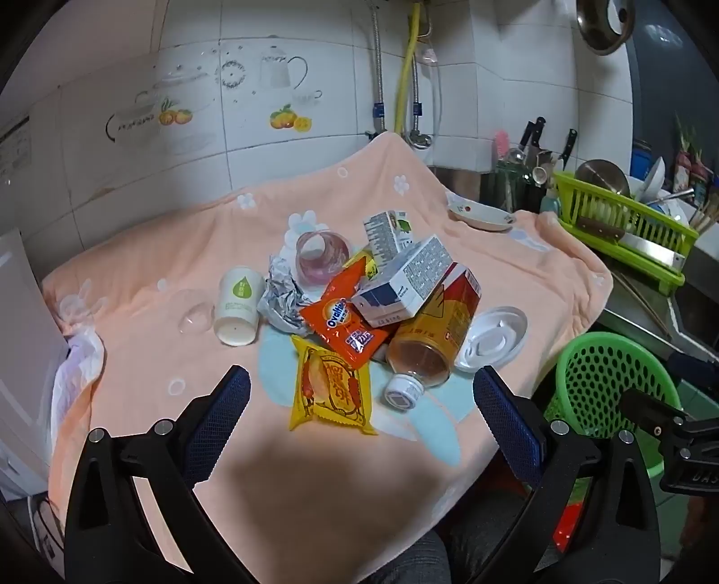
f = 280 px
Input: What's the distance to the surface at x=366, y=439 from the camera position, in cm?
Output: Approx. 21.3cm.
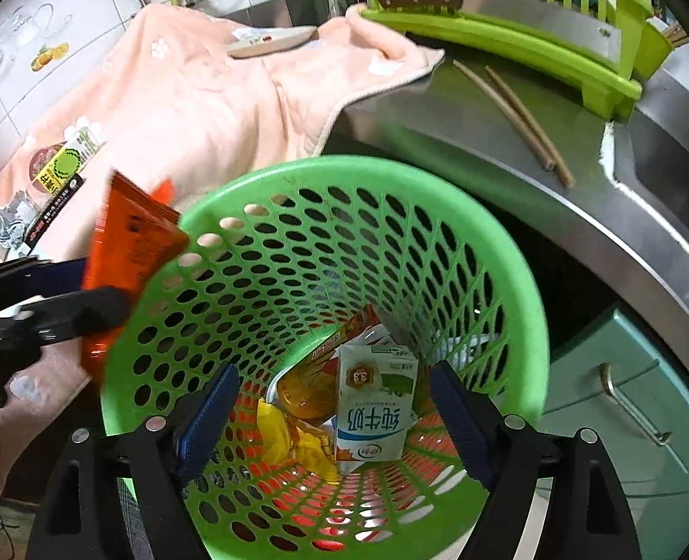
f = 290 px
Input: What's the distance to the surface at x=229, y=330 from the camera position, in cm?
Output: Approx. 26.6cm.
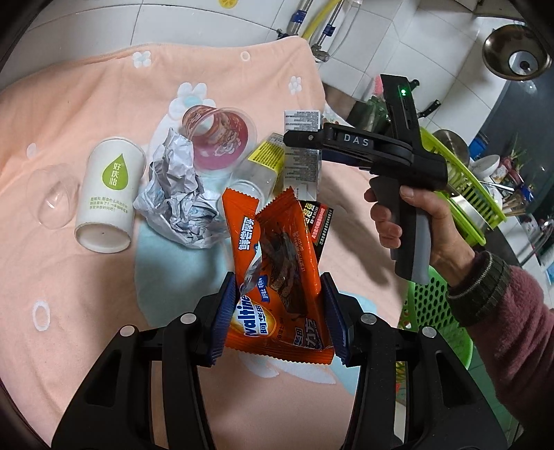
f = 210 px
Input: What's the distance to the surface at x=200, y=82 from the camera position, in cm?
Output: Approx. 32.4cm.
